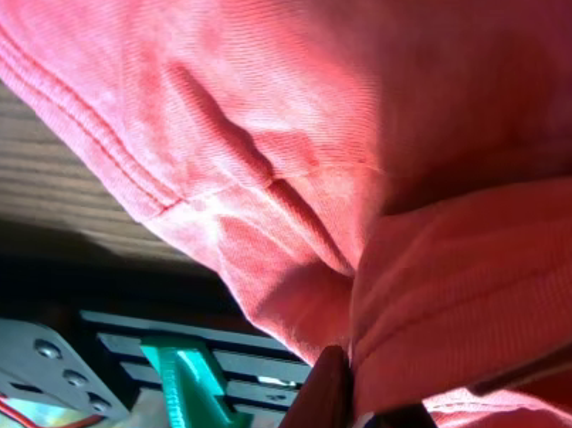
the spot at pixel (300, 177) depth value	118 millimetres
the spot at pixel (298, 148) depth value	112 millimetres
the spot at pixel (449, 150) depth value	96 millimetres
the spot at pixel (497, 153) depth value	92 millimetres
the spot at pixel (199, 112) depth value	114 millimetres
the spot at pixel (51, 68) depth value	121 millimetres
